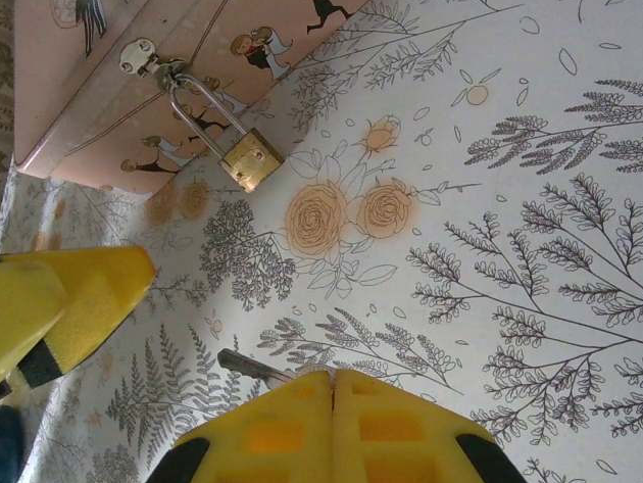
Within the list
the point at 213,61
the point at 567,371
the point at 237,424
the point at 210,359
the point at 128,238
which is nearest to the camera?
the point at 237,424

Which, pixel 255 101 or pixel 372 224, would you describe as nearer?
pixel 372 224

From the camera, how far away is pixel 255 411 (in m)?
0.072

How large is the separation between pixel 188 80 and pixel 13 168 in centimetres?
43.3

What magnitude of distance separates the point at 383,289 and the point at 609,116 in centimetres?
11.1

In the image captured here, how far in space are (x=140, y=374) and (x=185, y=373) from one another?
0.050 m

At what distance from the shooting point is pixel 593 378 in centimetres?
13.3

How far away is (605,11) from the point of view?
150mm

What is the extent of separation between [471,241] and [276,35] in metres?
0.151

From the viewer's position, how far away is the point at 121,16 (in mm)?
195

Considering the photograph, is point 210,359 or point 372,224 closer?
point 372,224

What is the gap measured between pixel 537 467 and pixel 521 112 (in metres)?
0.135

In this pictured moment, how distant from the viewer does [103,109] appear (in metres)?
0.222

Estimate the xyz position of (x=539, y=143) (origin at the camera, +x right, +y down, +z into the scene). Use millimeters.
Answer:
(86, -39, 155)

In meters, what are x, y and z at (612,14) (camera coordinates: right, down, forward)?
(0.110, -0.086, 0.148)

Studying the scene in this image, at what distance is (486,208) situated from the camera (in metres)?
0.163

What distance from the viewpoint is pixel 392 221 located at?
0.187 meters

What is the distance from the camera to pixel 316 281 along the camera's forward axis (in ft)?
0.677

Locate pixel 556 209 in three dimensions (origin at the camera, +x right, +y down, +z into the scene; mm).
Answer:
(89, -12, 148)

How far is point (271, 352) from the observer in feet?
0.705

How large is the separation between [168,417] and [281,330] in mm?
108

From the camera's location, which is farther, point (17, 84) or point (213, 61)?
point (17, 84)

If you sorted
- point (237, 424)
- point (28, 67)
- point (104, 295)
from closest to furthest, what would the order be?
point (237, 424), point (104, 295), point (28, 67)
